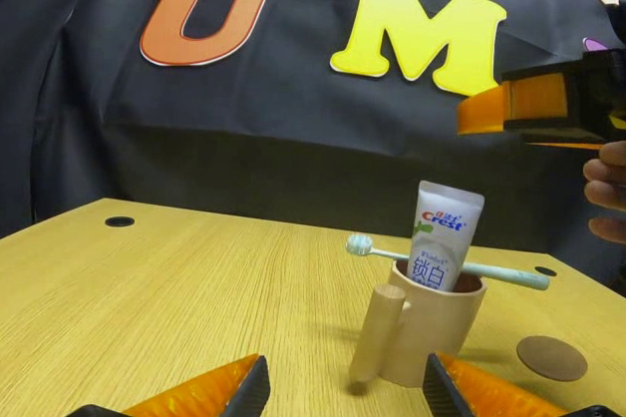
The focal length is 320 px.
Q: How wide do my fingers need to spread to hold the white toothpaste tube (meters)?
A: 0.036 metres.
Q: How much distance separates the camera from the beige cup (meters)?
A: 0.189 metres.
Q: Estimate the real-world distance between the beige cup at <417, 330> and the round brown coaster at <544, 353>. In meters, please.
A: 0.187 metres.
